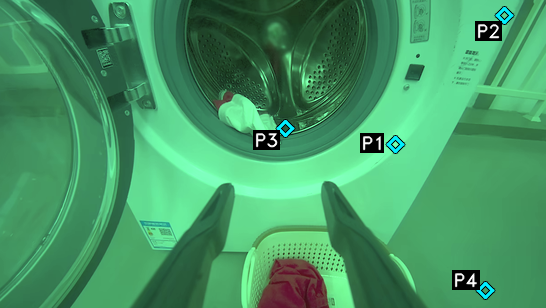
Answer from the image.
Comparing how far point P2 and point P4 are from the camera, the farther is point P4.
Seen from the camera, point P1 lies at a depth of 14.9 in.
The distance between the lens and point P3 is 17.7 in.
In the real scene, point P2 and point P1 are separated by 8.4 in, point to point.
